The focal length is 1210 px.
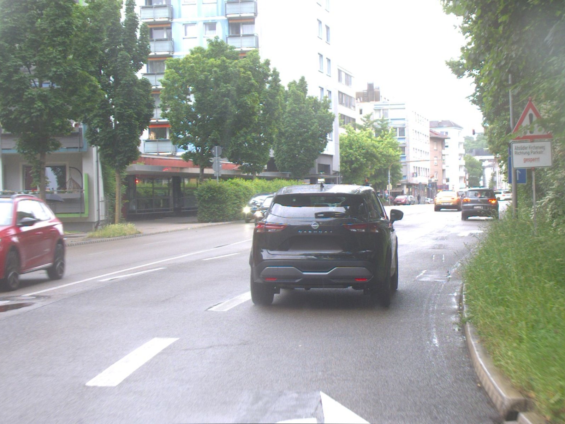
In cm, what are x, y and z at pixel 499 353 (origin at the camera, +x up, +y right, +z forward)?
(-119, 183, 1025)

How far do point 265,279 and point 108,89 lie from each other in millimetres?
27794

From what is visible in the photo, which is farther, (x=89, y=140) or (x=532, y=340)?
(x=89, y=140)

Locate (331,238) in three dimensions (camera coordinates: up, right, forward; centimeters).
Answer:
(-32, 60, 1475)

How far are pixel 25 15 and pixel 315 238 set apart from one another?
90.0ft

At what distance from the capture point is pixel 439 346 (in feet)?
38.5

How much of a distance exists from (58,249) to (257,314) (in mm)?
7047

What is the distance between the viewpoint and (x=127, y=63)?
48.4m

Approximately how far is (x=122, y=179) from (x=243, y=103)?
46.0 feet

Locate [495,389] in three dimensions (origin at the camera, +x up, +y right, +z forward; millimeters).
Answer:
(-1320, 1591, 9061)

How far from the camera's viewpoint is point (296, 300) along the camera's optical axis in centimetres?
1653

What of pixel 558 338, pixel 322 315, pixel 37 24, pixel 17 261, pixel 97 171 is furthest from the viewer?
pixel 97 171

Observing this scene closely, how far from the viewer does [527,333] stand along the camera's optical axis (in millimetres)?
10047

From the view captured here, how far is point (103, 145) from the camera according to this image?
52226 mm

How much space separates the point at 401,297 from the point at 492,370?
755 cm

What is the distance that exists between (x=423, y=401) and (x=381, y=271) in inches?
237

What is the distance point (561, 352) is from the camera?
892 centimetres

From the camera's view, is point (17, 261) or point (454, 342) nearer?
point (454, 342)

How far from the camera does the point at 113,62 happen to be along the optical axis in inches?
1965

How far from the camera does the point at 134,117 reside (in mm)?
48078

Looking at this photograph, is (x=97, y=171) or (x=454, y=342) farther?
(x=97, y=171)

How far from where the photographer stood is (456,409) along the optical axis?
8.40 m

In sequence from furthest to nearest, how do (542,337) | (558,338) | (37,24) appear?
1. (37,24)
2. (542,337)
3. (558,338)
